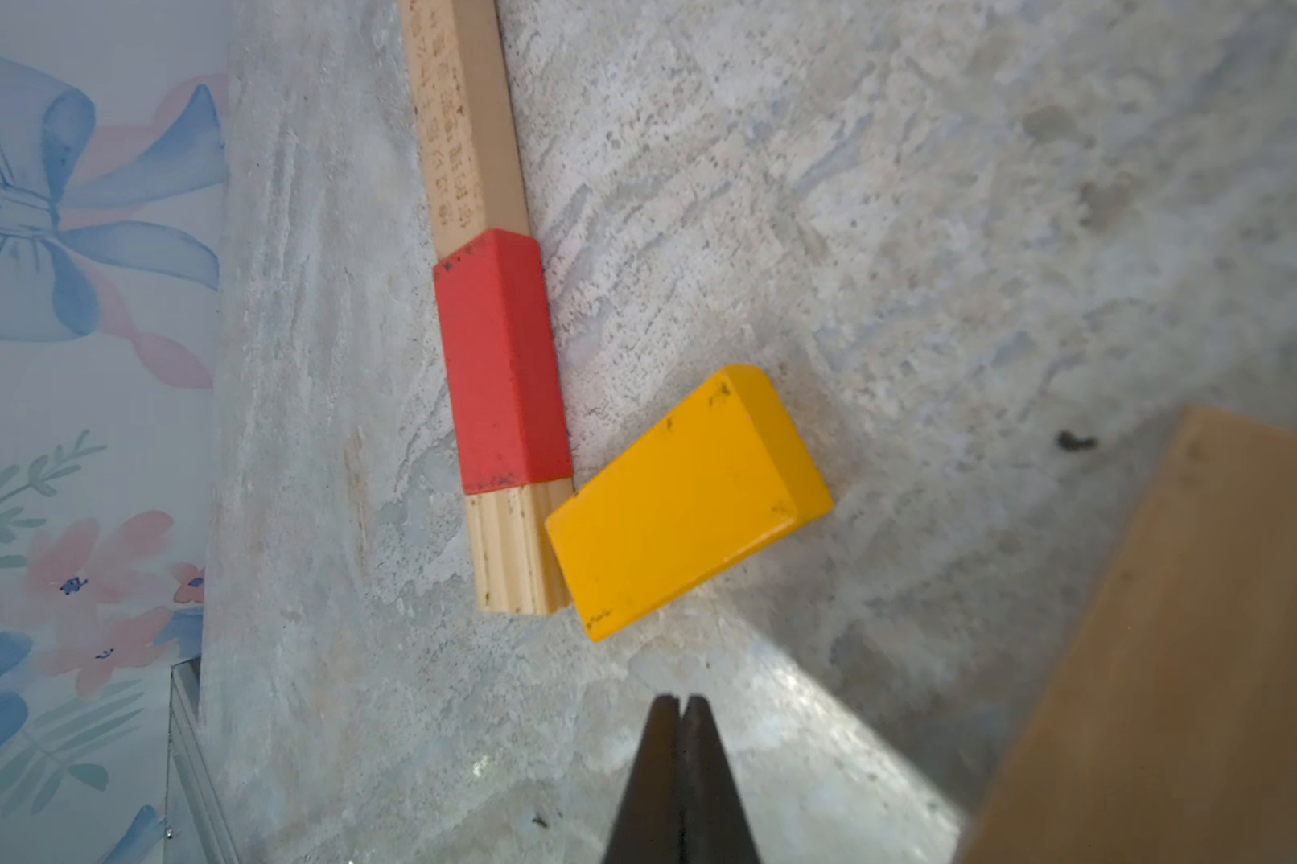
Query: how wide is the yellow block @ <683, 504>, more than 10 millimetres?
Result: Yep.
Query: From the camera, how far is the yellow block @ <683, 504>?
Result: 101 millimetres.
